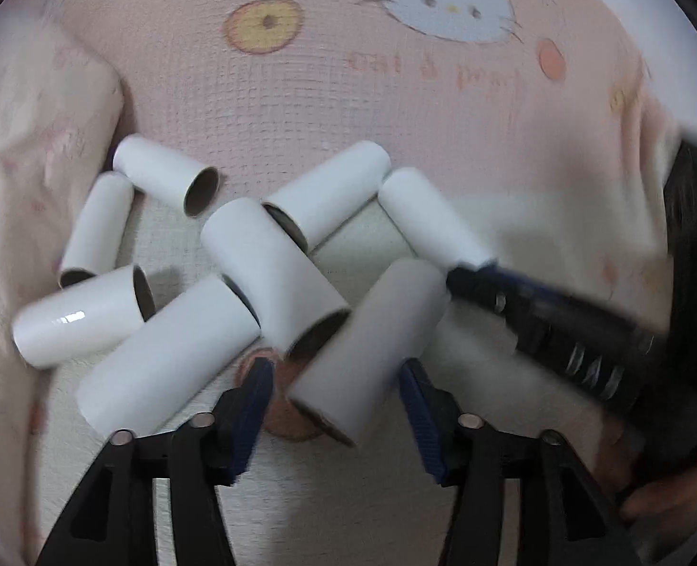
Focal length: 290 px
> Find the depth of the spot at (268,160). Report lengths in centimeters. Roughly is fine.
The spot at (268,160) sits about 23 cm away.
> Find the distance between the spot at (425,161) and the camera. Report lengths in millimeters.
252 mm.
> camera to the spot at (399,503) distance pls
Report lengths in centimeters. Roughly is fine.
Close to 12 cm.
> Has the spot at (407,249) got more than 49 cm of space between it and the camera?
no
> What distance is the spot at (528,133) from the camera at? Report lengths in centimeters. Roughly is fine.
Around 26 cm.
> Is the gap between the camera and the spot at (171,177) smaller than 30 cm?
yes
